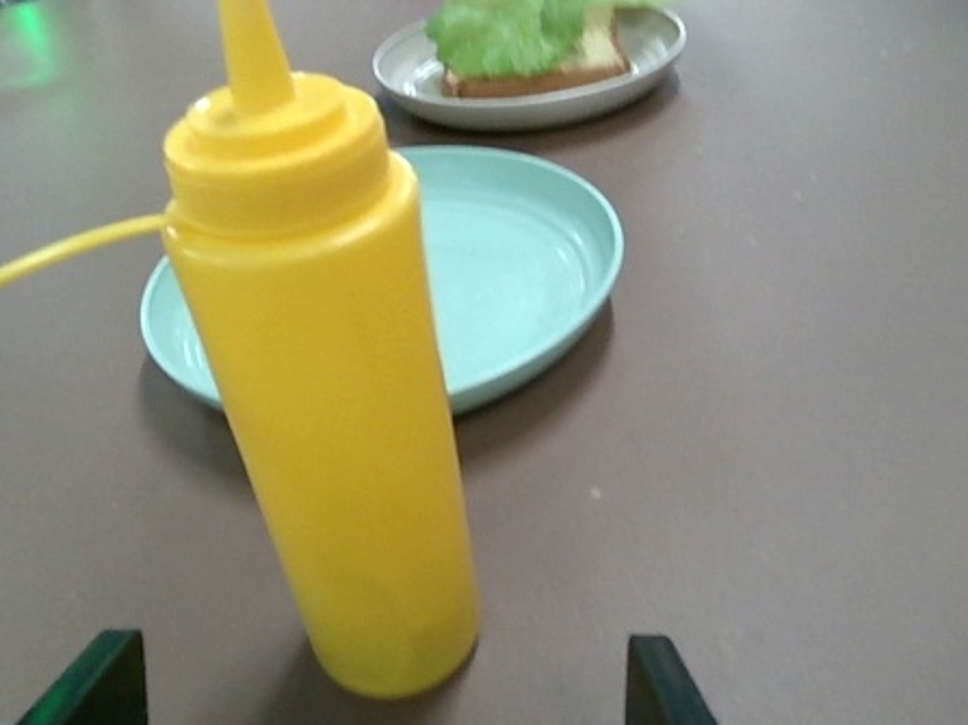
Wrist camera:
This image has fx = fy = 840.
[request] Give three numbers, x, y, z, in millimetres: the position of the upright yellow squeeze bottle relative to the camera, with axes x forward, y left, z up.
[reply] (149, 22, -8)
